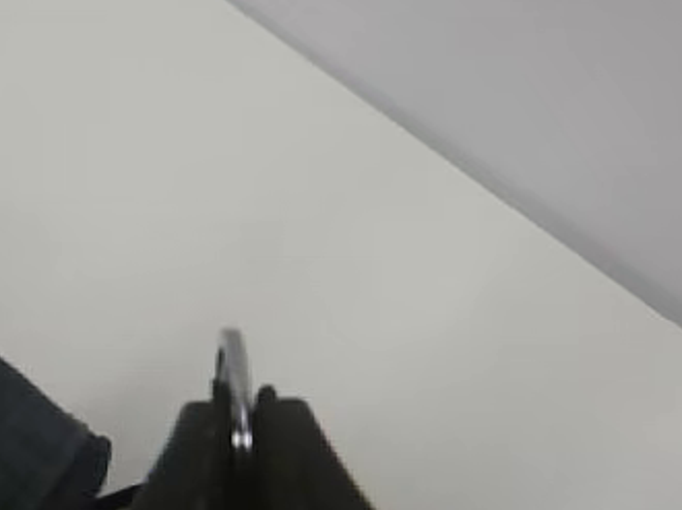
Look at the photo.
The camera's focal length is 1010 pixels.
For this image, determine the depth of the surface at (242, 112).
approximately 17.2 in
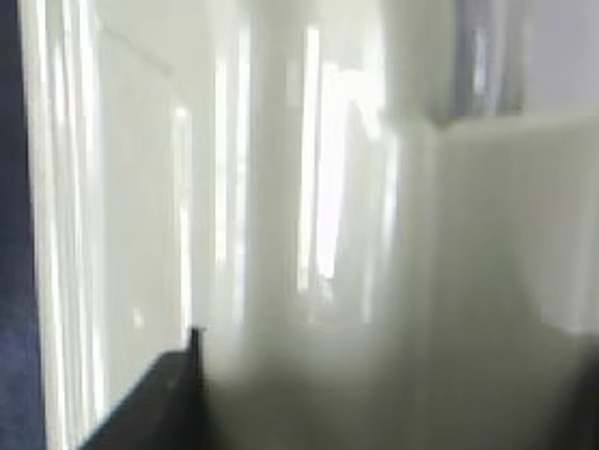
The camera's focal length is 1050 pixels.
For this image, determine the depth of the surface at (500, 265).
approximately 3.7 in
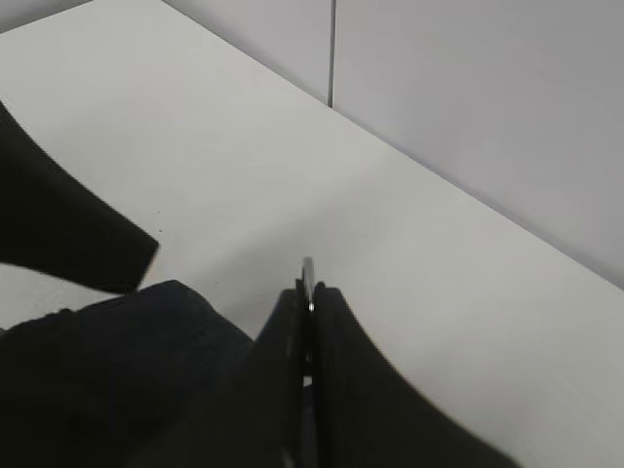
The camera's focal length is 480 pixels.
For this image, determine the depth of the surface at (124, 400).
approximately 11.6 in
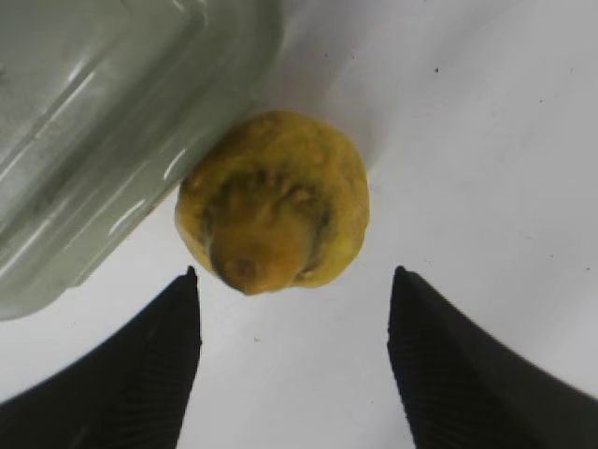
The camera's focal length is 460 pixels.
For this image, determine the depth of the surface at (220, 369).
approximately 9.6 in
